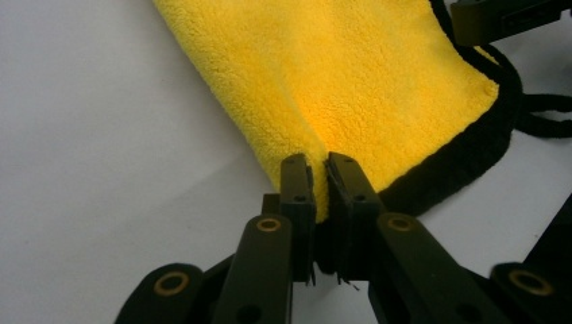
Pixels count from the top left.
Find the depth of the yellow cloth at pixel (x=350, y=66). I need it in m. Digits only.

0.149

Find the depth of the spot at pixel (x=420, y=212). I need it in m. Digits only.

0.119

Find the depth of the spot at pixel (x=310, y=107). I need it in m. Digits only.

0.128

